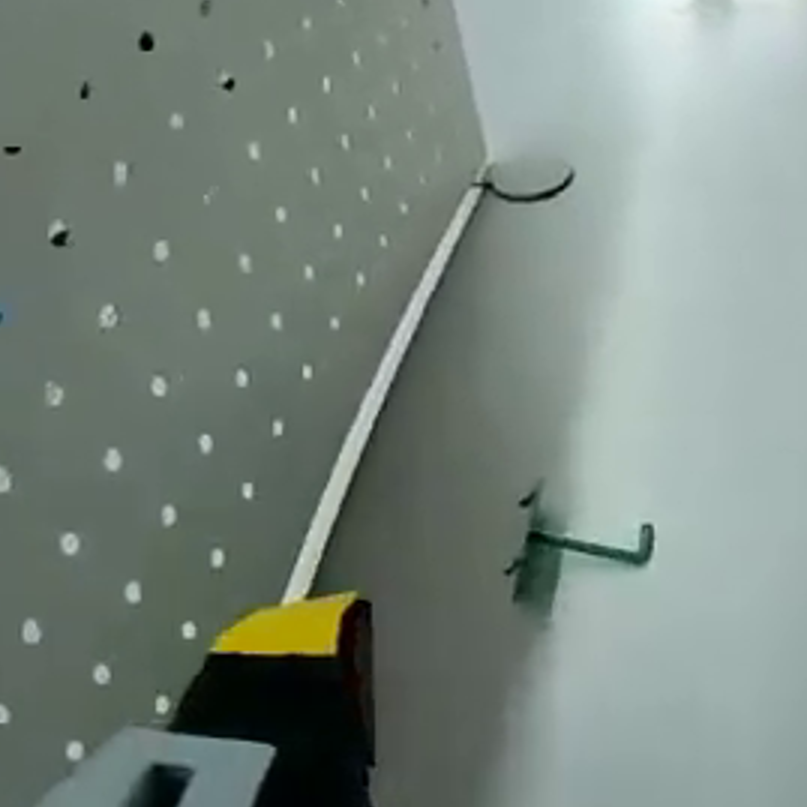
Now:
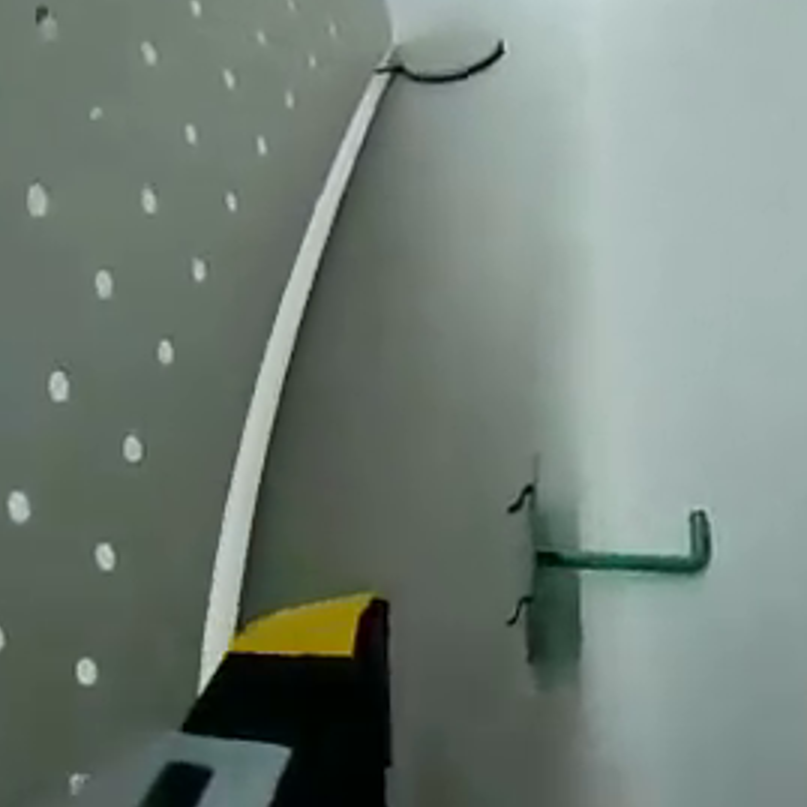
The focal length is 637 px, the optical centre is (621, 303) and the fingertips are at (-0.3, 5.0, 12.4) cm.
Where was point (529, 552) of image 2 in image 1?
[526, 531]
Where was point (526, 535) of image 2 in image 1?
[528, 521]
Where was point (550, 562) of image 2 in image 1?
[540, 540]
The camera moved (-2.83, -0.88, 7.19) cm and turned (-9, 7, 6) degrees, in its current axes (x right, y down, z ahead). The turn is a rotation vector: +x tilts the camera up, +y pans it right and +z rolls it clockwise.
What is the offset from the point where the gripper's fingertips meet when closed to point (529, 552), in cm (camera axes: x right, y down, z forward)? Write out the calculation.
Same point in image 1: (526, 531)
Lens distortion: large, but it mostly cancels out here
Without the rotation = (526, 531) rotated by (9, -7, -6) degrees = (470, 440)
Shift in y = 440 - 552 = -112 px
Pixels from centre = 440 - 303 = 137 px
Depth = (focal length * move down - pixels from centre * move ahead) / shift = (637 * (-0.88) - 137 * 7.19) / (-112) = (-560.56 - 985.03) / (-112) = -1545.59 / (-112) = 13.8 cm
Right of the camera ~ -2.1 cm
Down from the camera ~ 5.7 cm
From the fingertips = (right, down, depth) - fingertips = (-2.1, 5.7, 13.8) - (-0.3, 5.0, 12.4) = (-1.8, 0.7, 1.4) cm
Between the fingers? maybe
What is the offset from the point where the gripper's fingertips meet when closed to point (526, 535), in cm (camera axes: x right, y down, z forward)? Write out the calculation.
Same point in image 1: (528, 521)
Lens distortion: small
Without the rotation = (528, 521) rotated by (9, -7, -6) degrees = (470, 430)
Shift in y = 430 - 535 = -105 px
Pixels from centre = 430 - 303 = 127 px
Depth = (focal length * move down - pixels from centre * move ahead) / shift = (637 * (-0.88) - 127 * 7.19) / (-105) = (-560.56 - 913.13) / (-105) = -1473.69 / (-105) = 14.0 cm
Right of the camera ~ -2.2 cm
Down from the camera ~ 5.4 cm
From the fingertips = (right, down, depth) - fingertips = (-2.2, 5.4, 14.0) - (-0.3, 5.0, 12.4) = (-1.9, 0.4, 1.6) cm
Between the fingers? no
